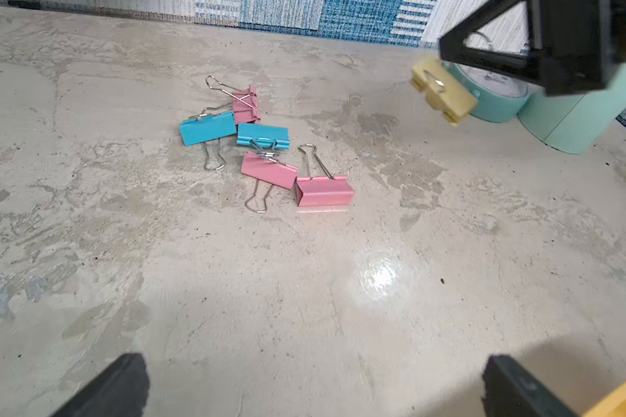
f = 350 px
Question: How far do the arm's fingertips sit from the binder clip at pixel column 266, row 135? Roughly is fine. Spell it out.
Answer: two hundred seventy millimetres

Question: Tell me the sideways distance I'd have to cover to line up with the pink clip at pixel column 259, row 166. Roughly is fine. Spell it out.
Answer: left: fifty-four millimetres

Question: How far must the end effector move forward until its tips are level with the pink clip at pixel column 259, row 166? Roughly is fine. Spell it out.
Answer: two hundred twenty-nine millimetres

